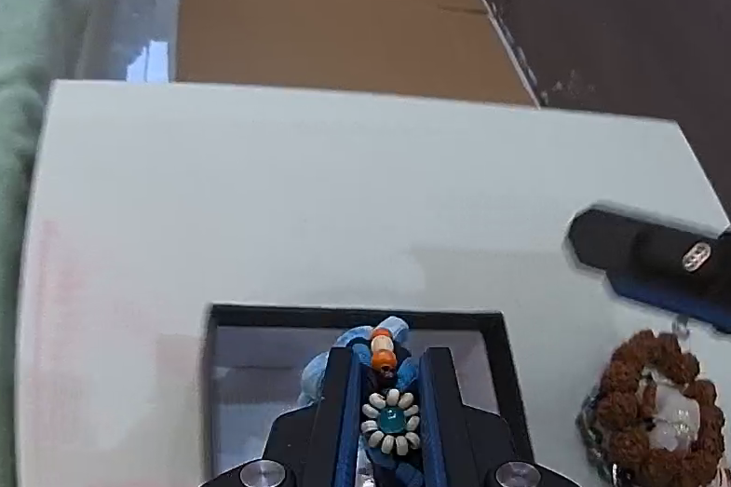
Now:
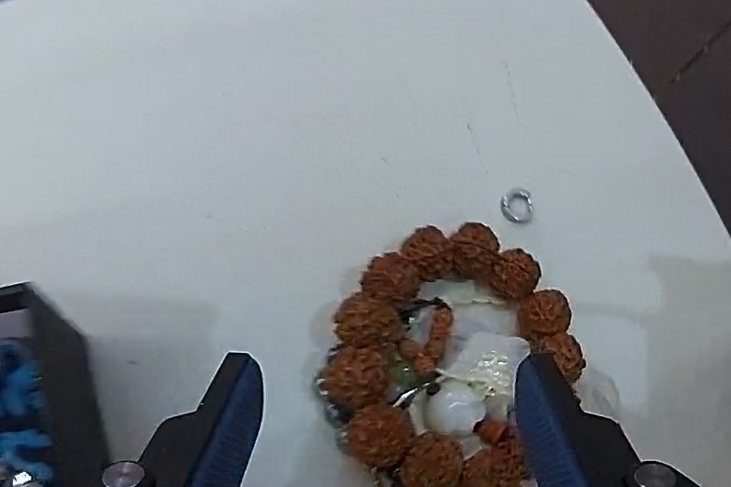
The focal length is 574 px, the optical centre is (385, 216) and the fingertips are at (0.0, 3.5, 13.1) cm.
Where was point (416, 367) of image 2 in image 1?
[643, 411]
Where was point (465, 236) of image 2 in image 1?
[665, 339]
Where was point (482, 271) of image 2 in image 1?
[672, 361]
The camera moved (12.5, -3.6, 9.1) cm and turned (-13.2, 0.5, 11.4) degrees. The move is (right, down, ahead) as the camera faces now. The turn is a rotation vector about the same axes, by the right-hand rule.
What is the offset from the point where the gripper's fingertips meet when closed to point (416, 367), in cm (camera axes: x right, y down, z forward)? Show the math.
Match in image 1: (643, 411)
Lens distortion: too large to triangulate
Depth ≈ 16.8 cm
Right of the camera = (x − centre x) × depth / focal length = (416 − 385) × 16.8 / 574 = 0.9 cm
Down from the camera = (y − centre y) × depth / focal length = (367 − 216) × 16.8 / 574 = 4.4 cm
From the fingertips = (right, down, depth) − fingertips = (0.9, 4.4, 16.8) − (0.0, 3.5, 13.1) = (0.9, 0.9, 3.7) cm
Between the fingers? no
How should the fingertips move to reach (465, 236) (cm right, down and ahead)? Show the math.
Match in image 1: (665, 339)
Lens distortion: too large to triangulate
Depth ≈ 19.3 cm
Right of the camera = (x − centre x) × depth / focal length = (465 − 385) × 19.3 / 574 = 2.7 cm
Down from the camera = (y − centre y) × depth / focal length = (236 − 216) × 19.3 / 574 = 0.7 cm
From the fingertips = (right, down, depth) − fingertips = (2.7, 0.7, 19.3) − (0.0, 3.5, 13.1) = (2.7, -2.8, 6.2) cm
Between the fingers? no
